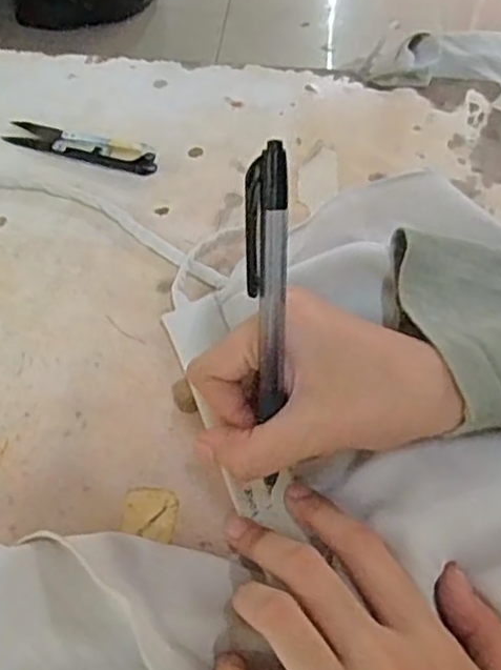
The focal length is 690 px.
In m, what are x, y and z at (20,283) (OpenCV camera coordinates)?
(-0.124, -0.028, 0.357)

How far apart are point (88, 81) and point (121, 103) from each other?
0.116 ft

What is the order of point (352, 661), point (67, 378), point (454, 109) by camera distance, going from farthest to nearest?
point (454, 109) > point (67, 378) > point (352, 661)

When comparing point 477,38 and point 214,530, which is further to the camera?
point 477,38

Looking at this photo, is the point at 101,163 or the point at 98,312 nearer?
the point at 98,312

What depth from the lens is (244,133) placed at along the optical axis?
0.435 m

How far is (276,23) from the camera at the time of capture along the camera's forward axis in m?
2.055

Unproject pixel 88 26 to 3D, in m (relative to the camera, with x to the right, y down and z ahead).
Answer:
(-0.460, -0.871, 1.915)

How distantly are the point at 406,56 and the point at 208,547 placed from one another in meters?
0.574

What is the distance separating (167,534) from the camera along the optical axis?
0.284 metres

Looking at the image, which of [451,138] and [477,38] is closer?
[451,138]

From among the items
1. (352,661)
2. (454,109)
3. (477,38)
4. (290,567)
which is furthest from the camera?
(477,38)

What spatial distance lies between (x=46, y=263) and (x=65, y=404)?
0.297ft

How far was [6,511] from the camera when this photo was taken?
0.928 feet

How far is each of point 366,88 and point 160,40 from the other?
1724 millimetres

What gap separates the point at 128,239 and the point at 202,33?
183.2 centimetres

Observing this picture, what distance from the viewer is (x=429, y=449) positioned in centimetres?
29.5

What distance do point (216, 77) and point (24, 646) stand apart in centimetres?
37.6

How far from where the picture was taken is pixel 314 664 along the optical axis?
219 mm

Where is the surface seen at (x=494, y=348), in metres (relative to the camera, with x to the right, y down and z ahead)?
(0.097, 0.006, 0.290)

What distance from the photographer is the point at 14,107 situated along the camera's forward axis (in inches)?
17.41

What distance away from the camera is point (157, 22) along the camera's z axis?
1960 mm

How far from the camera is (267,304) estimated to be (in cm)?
25.9
